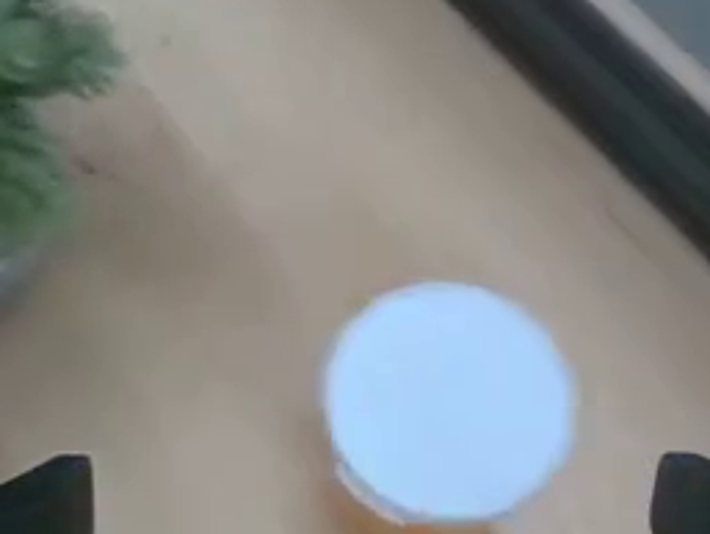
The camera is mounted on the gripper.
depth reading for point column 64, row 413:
22 cm.
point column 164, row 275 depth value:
24 cm.
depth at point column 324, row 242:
25 cm.
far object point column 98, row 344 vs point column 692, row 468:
Point column 98, row 344.
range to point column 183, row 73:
27 cm.
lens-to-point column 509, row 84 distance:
28 cm.
